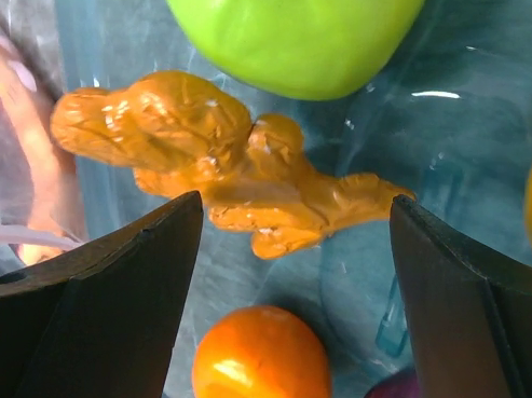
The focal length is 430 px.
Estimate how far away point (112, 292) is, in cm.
8.4
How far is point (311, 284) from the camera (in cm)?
23.8
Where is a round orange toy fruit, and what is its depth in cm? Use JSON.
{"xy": [260, 361], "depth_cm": 20.6}
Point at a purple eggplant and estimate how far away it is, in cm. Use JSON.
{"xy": [397, 394], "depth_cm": 17.2}
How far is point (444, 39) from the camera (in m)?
0.154
